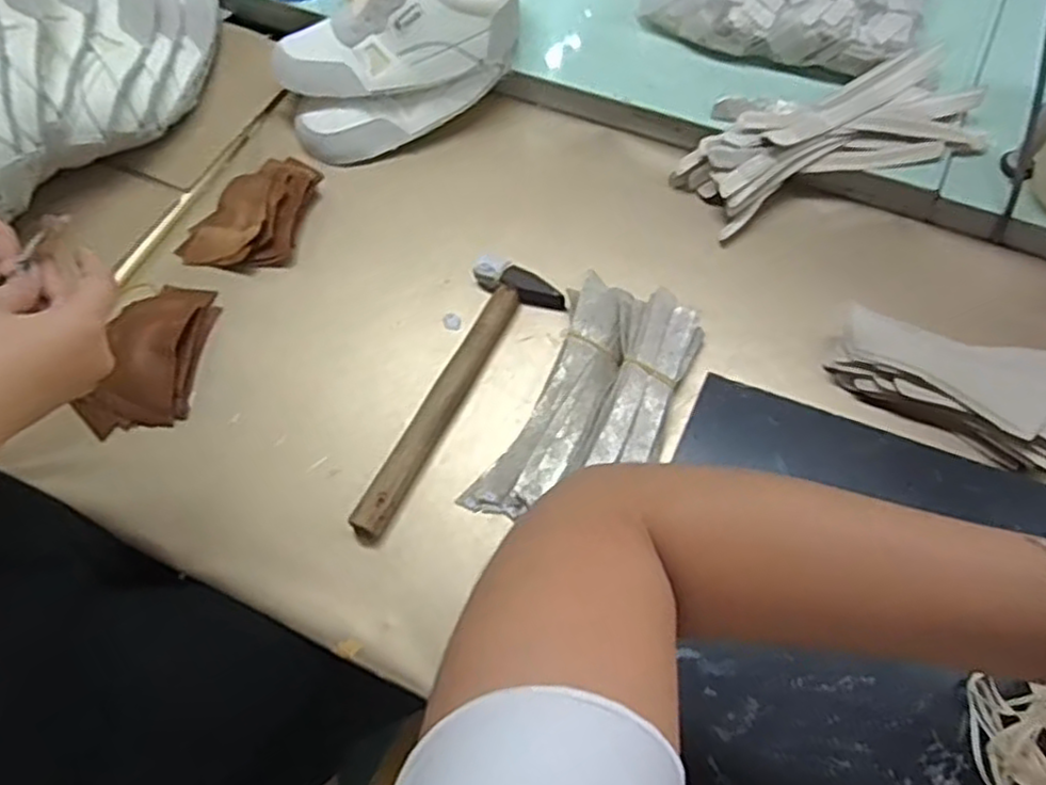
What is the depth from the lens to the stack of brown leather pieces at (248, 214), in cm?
70.2
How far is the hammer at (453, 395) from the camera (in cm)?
60.7
